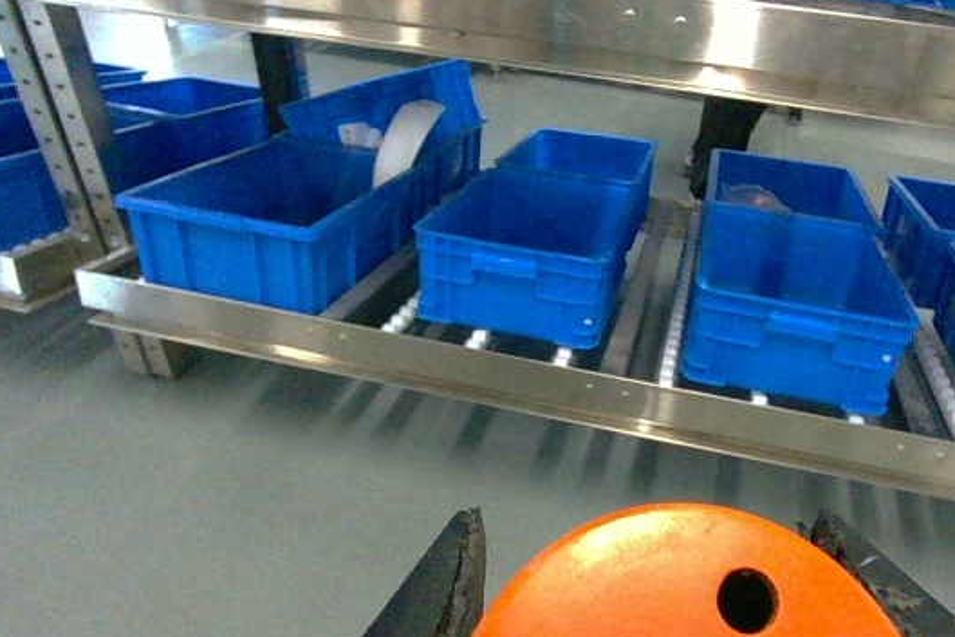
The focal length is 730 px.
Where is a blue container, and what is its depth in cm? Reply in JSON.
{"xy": [807, 343], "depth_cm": 111.6}
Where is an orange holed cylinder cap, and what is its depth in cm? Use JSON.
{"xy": [672, 627], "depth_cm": 6.6}
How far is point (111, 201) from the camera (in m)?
1.326
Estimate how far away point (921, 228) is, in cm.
157.1
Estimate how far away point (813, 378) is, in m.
1.142
